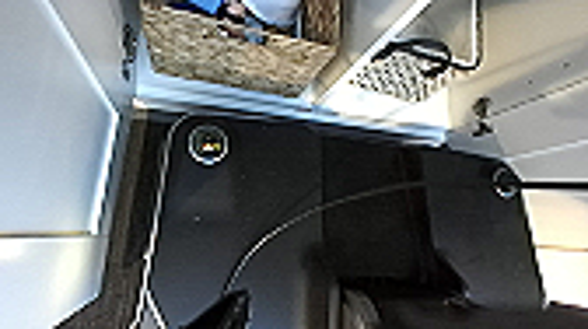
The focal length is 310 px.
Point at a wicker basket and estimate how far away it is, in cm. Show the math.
Location: (274, 68)
Edge pixels: (152, 49), (334, 49)
Size in pixels = 334 - 152 = 182 px
True size ~ 31.1 cm
Depth = focal length * true size / size in pixels = 310 * 31.1 / 182 = 53.0 cm
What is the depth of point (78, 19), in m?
0.338
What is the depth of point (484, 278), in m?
0.522
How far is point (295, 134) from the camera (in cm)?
49.9
